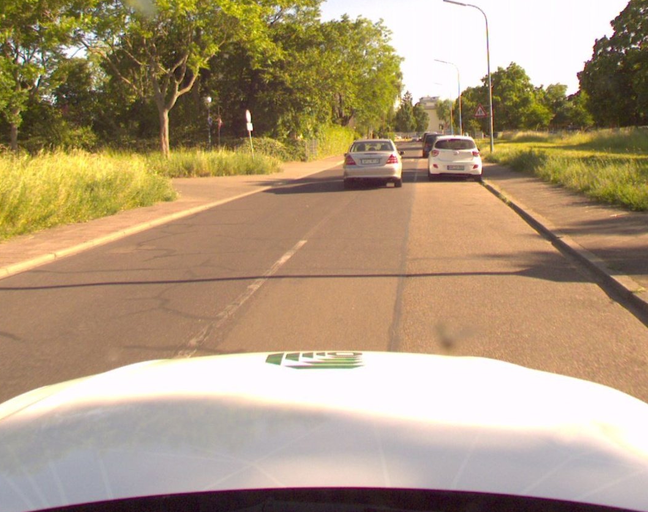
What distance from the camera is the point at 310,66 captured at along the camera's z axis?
37185 mm

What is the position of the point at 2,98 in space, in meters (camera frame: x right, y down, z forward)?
(-7.73, -3.67, 13.58)

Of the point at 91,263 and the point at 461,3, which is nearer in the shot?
the point at 91,263

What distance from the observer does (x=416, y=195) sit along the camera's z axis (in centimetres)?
1527

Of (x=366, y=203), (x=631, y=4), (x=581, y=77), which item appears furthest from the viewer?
(x=581, y=77)

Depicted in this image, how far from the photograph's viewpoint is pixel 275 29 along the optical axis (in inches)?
1457

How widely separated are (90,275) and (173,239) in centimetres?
265

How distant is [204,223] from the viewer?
11.8m

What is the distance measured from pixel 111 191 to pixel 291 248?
7099mm

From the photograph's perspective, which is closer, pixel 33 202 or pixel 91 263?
pixel 91 263

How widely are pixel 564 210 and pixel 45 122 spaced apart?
36.0m

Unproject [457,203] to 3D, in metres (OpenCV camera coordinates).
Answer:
(2.90, -1.17, 13.19)

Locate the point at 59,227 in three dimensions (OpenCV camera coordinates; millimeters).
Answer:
(-4987, -538, 11156)

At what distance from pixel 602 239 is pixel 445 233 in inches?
85.9

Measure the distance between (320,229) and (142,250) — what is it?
2812 mm

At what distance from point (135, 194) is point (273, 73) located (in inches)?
829

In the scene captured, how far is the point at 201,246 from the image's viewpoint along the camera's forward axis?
8948 millimetres

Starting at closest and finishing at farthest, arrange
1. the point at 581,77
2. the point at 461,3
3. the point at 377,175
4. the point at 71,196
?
the point at 71,196, the point at 377,175, the point at 461,3, the point at 581,77

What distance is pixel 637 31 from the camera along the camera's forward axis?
60.4 m

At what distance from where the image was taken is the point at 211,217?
41.1 feet

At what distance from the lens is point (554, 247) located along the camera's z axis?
8.23m

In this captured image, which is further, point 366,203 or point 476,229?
point 366,203

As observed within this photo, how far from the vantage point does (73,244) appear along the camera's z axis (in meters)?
9.58
